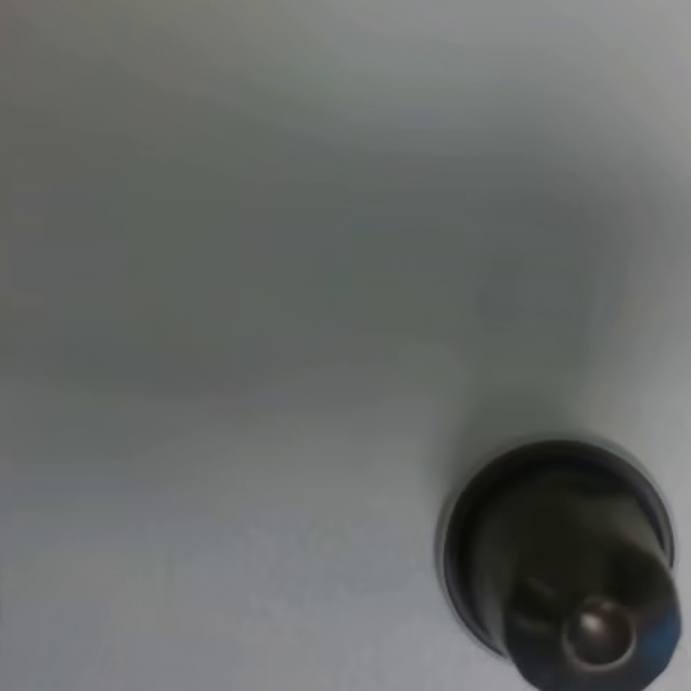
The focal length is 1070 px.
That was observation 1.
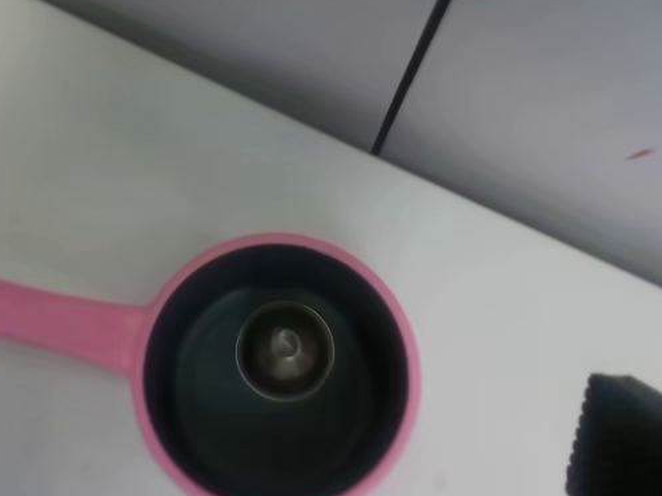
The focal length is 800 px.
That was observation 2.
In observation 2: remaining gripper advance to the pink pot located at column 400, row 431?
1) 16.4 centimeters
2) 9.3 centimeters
2)
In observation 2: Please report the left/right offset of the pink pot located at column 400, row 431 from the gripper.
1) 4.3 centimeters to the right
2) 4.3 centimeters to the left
1)
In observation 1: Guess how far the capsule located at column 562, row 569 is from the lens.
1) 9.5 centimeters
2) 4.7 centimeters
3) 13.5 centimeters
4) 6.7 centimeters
3)
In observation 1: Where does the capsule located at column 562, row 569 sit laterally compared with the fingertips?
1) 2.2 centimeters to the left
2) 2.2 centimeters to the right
2)
